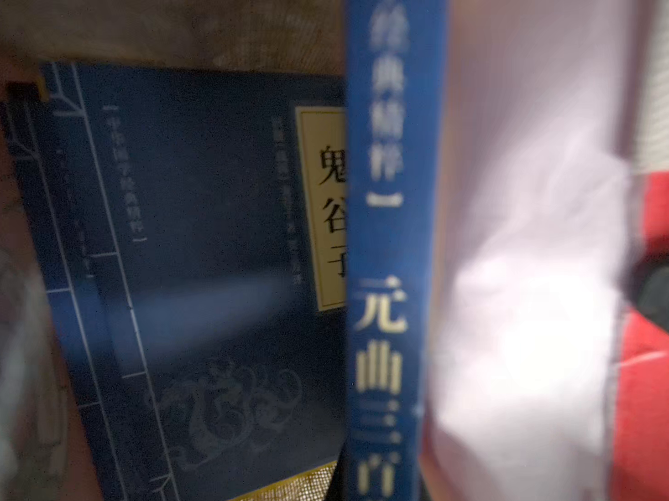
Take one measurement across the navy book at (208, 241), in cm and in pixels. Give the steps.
Real size ≈ 17.4 cm
Edges: (163, 69), (271, 483)
Size in pixels = √((271 - 163)² + (483 - 69)²) = 428 px
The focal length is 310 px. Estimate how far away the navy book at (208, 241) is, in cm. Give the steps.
Depth = focal length · real size / size in pixels = 310 · 17.4 / 428 = 12.6 cm
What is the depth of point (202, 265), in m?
0.124
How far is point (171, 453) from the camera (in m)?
0.135
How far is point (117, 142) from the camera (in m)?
0.109
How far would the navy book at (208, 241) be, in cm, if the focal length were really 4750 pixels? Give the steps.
Depth = focal length · real size / size in pixels = 4750 · 17.4 / 428 = 193.1 cm
